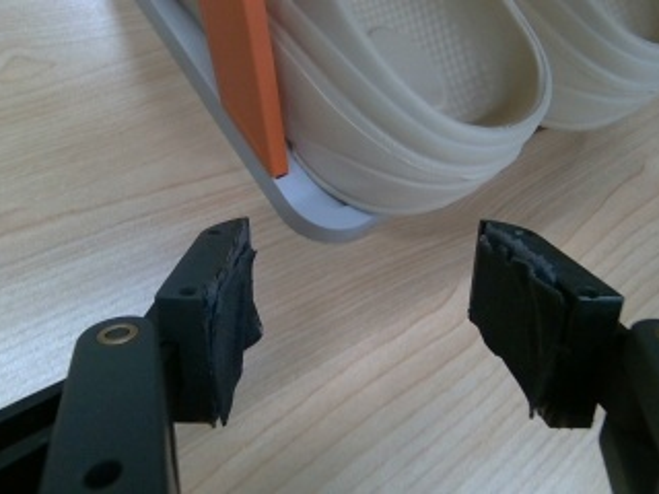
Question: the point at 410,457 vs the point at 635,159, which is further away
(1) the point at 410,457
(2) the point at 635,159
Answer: (2) the point at 635,159

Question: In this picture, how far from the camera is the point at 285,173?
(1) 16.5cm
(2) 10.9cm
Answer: (1) 16.5cm

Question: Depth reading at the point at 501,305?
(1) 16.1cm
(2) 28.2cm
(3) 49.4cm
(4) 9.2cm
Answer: (4) 9.2cm

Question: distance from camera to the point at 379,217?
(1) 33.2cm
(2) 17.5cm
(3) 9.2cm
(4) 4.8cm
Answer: (2) 17.5cm

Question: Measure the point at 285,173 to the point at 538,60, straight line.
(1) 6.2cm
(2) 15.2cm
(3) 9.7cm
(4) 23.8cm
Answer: (3) 9.7cm

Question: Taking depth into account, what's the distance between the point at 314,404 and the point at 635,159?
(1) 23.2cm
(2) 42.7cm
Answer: (1) 23.2cm

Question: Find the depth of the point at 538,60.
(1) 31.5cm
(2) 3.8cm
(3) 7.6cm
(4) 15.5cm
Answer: (4) 15.5cm

